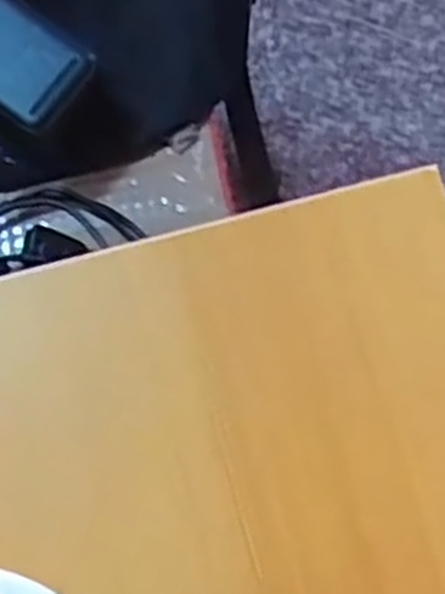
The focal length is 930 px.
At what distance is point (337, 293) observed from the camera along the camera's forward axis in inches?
8.18

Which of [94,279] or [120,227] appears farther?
[120,227]

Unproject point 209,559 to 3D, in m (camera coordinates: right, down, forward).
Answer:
(-0.003, 0.055, 0.192)

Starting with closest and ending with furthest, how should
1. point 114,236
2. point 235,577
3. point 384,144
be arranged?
1. point 235,577
2. point 114,236
3. point 384,144

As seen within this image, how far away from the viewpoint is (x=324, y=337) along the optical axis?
20.5cm

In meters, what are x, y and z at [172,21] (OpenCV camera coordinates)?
(-0.031, -0.169, 0.601)

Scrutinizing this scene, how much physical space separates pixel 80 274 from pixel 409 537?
0.300ft

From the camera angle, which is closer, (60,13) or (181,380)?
(181,380)

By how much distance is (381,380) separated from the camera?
20.2 centimetres

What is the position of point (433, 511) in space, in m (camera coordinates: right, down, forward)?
(0.045, 0.045, 0.193)

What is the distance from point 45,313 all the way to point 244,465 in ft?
0.18

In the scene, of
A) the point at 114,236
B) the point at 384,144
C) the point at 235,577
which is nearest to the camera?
the point at 235,577

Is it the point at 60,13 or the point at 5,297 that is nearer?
the point at 5,297

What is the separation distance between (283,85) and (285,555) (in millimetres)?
688

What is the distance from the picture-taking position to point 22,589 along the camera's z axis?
18.7 cm

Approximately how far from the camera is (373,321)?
0.21 metres

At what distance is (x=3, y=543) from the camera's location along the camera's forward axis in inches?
7.58

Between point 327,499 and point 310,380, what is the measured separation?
1.03 inches

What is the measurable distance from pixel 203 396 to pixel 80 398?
0.088 ft

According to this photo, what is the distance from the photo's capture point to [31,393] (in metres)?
0.20

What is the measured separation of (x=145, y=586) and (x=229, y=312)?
0.203 feet

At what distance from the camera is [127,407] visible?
0.665ft

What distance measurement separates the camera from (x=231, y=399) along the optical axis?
0.20 meters
